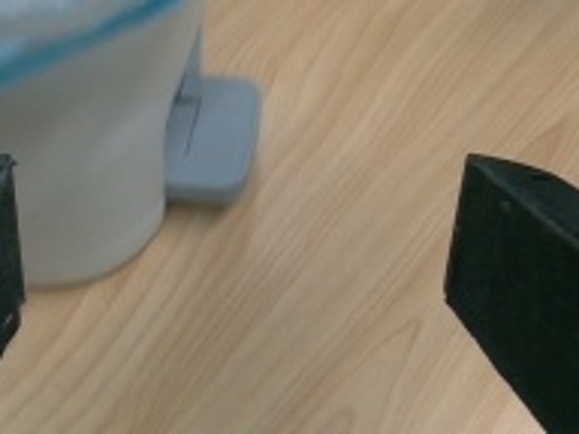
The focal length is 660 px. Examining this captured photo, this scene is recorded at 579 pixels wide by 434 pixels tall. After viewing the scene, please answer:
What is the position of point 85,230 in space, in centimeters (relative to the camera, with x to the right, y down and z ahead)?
(-7.7, 0.5, 24.0)

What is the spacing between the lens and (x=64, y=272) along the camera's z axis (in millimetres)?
255

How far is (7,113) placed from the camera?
0.595ft

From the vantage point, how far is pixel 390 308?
27.6cm

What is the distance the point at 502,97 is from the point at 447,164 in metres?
0.060

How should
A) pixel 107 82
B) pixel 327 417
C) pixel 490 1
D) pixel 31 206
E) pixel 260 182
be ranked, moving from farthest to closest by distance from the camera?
pixel 490 1, pixel 260 182, pixel 327 417, pixel 31 206, pixel 107 82

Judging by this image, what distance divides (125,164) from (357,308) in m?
0.112

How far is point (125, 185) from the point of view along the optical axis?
0.236 metres

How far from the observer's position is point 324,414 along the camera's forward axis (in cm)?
24.5

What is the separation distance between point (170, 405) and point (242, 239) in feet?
0.266

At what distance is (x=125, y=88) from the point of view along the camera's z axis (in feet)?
0.663

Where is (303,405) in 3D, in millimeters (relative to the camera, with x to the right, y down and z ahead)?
(4, 70, 247)

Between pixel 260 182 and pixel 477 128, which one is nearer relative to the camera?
pixel 260 182

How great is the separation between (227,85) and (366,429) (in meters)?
0.161

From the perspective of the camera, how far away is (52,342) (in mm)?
250

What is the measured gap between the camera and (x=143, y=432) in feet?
0.766

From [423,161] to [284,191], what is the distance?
7.0cm

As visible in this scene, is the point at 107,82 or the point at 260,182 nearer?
the point at 107,82

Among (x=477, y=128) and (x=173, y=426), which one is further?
(x=477, y=128)

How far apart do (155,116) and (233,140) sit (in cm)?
6.1

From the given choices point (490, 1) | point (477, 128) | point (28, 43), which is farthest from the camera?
point (490, 1)

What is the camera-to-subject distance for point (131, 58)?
0.195m

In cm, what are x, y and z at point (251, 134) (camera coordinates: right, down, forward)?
(-1.7, -3.6, 28.8)
